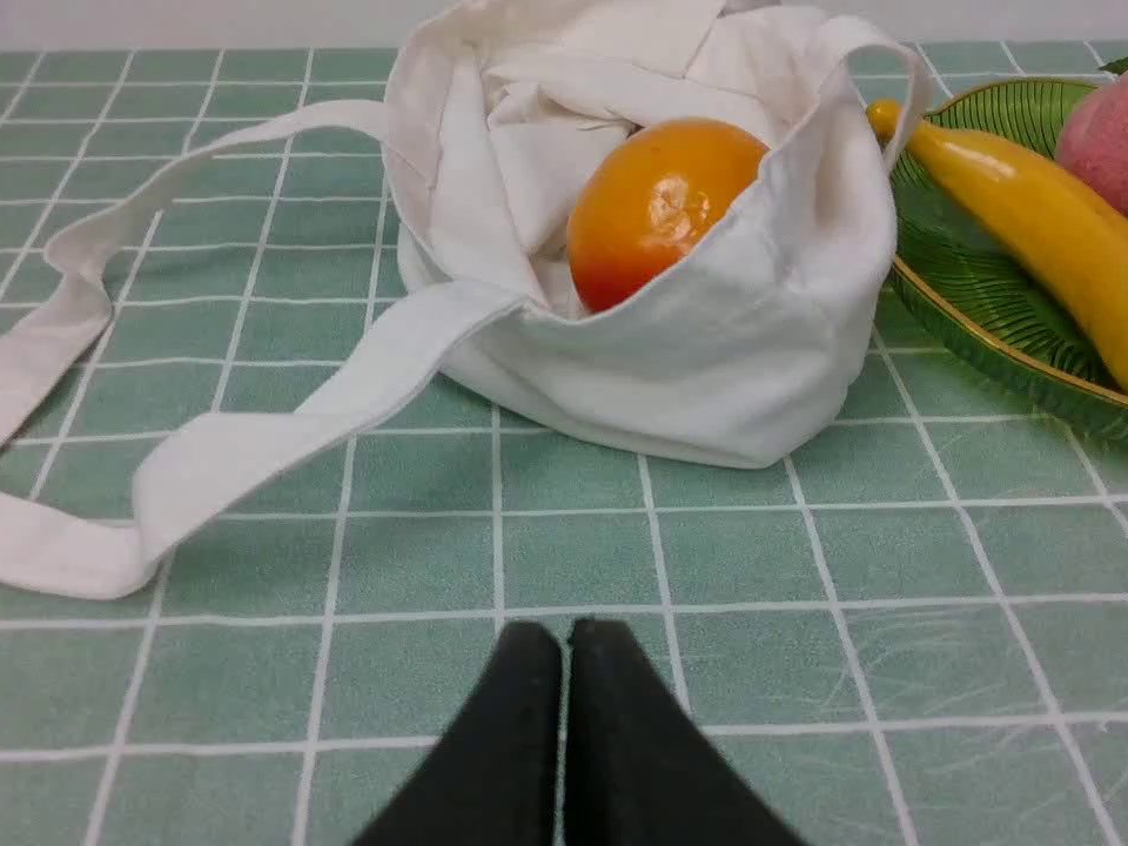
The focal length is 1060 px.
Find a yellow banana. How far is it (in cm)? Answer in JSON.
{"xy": [1067, 260], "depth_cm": 37.5}
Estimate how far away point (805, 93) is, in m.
0.365
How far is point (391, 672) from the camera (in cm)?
28.3
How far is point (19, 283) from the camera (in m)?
0.415
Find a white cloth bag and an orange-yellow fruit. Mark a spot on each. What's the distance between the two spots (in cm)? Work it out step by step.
White cloth bag: at (678, 317), depth ≈ 27.8 cm
Orange-yellow fruit: at (658, 208), depth ≈ 33.2 cm
Gap across the image ≈ 4.0 cm
Depth gap = 33.2 − 27.8 = 5.4 cm
Total distance = √(gap across the image² + depth gap²) = √(4.0² + 5.4²) = 6.7 cm
